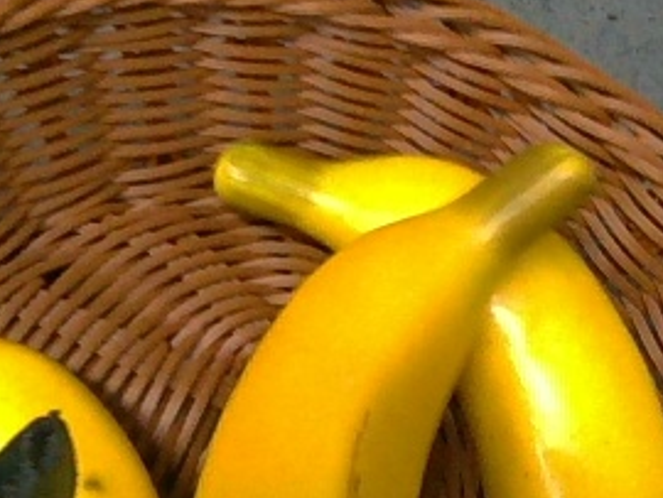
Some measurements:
Need to know the nearer one: the surface at (79, 263) or the surface at (251, 383). That's the surface at (251, 383).
Need to know the nearer one: the top banana near (340, 479) or the surface at (121, 305). That's the top banana near (340, 479).
Need to know the nearer one: the surface at (283, 354) or the surface at (99, 99). That's the surface at (283, 354).
